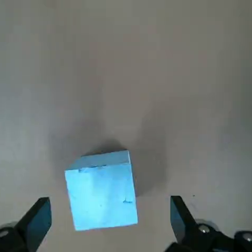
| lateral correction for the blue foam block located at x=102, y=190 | left |
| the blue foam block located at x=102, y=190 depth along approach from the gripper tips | 3.3 cm |
